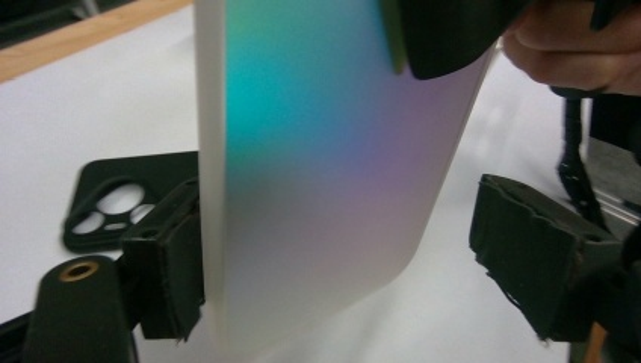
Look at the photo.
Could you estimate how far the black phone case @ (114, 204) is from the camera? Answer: roughly 22.6 cm
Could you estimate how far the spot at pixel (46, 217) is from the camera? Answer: roughly 22.5 cm
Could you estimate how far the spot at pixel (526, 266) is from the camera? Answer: roughly 8.0 cm
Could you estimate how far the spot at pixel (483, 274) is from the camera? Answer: roughly 23.0 cm
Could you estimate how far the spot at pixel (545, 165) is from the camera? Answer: roughly 31.1 cm
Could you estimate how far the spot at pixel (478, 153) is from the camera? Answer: roughly 31.1 cm
